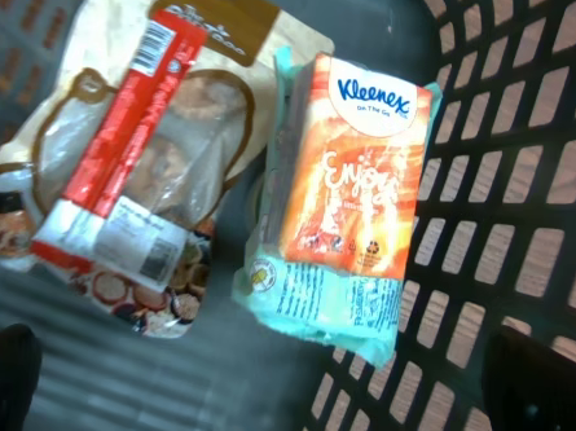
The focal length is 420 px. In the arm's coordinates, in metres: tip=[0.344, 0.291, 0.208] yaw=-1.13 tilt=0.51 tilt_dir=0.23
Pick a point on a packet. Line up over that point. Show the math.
Packet: pixel (341, 223)
Spot straight below the gripper: (230, 287)
Gap right in the image ≈ 0.037 m
Gap up in the image ≈ 0.028 m
Image right, in the arm's axes = (cos(yaw), sin(yaw)) = (cos(-1.13), sin(-1.13)) = (0.427, -0.904)
Image up, in the arm's axes = (-sin(yaw), cos(yaw)) = (0.904, 0.427)
Move = gap right * image right + gap up * image up = 0.037 * (0.427, -0.904) + 0.028 * (0.904, 0.427) = (0.041, -0.021) m
New position = tip + move = (0.344, 0.291) + (0.041, -0.021) = (0.385, 0.270) m
Length of the move = sqrt(0.041^2 + (-0.021)^2) = 0.046 m
Lined up before moving (within 0.02 m)? 0.046 >= 0.02, so no
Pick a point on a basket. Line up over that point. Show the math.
Basket: pixel (536, 38)
Spot straight below the gripper: (230, 287)
Gap right in the image ≈ 0.147 m
Gap up in the image ≈ 0.117 m
Image right, in the arm's axes = (cos(yaw), sin(yaw)) = (cos(-1.13), sin(-1.13)) = (0.427, -0.904)
Image up, in the arm's axes = (-sin(yaw), cos(yaw)) = (0.904, 0.427)
Move = gap right * image right + gap up * image up = 0.147 * (0.427, -0.904) + 0.117 * (0.904, 0.427) = (0.169, -0.083) m
New position = tip + move = (0.344, 0.291) + (0.169, -0.083) = (0.513, 0.208) m
Length of the move = sqrt(0.169^2 + (-0.083)^2) = 0.188 m
Lined up before moving (within 0.02 m)? 0.188 >= 0.02, so no
